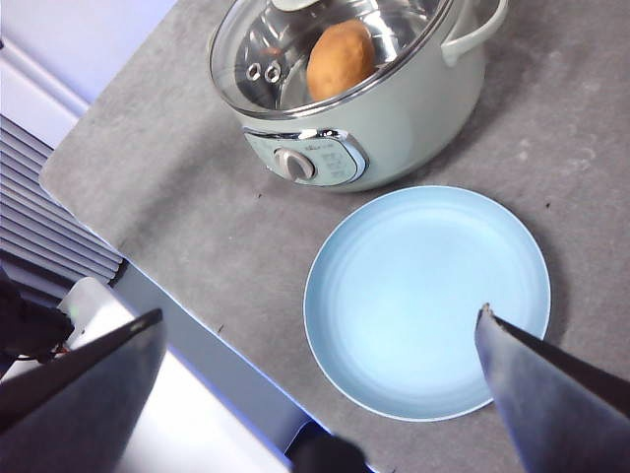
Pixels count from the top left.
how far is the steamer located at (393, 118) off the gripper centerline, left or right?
Right: 5.7 cm
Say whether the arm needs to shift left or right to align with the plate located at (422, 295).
Right
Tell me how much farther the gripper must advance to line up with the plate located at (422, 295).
Roughly 22.1 cm
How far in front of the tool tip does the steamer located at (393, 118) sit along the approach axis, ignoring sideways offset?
Roughly 25.3 cm
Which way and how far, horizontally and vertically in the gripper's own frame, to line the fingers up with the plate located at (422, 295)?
Right: 8.6 cm, then down: 11.3 cm
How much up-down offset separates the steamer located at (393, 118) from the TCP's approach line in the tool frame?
Up: 3.0 cm
